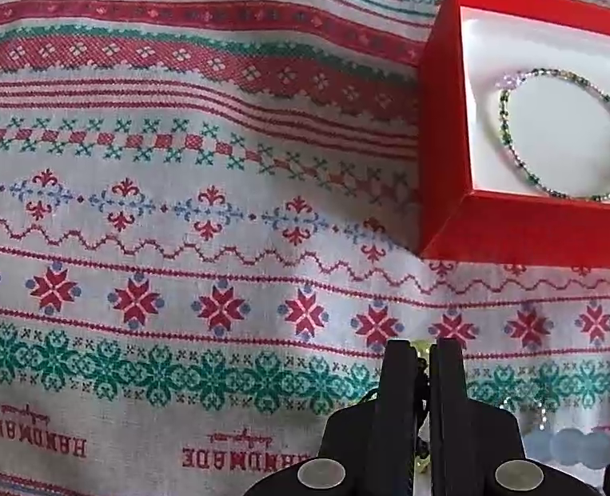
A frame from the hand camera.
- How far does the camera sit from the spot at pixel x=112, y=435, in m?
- 0.174 m
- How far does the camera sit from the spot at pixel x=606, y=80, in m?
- 0.211 m
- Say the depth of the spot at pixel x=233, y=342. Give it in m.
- 0.188 m
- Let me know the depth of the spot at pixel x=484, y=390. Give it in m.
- 0.199 m
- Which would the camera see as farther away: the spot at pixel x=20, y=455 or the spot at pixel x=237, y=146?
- the spot at pixel x=237, y=146
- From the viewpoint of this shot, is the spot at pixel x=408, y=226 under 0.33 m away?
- yes
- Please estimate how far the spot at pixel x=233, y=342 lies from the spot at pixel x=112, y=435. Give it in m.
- 0.051 m
